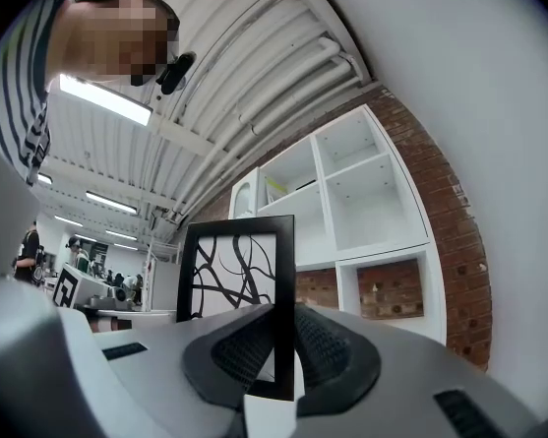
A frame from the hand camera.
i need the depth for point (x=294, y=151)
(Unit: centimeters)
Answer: 81.0 centimetres.
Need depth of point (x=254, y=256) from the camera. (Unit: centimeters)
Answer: About 12.8 centimetres from the camera.
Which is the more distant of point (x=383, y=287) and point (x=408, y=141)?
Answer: Looks like point (x=408, y=141).
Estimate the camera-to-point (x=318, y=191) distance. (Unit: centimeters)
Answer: About 64.2 centimetres from the camera.
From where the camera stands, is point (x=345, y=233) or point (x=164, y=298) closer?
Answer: Point (x=345, y=233) is nearer.
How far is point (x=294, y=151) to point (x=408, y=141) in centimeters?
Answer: About 67.2 centimetres.
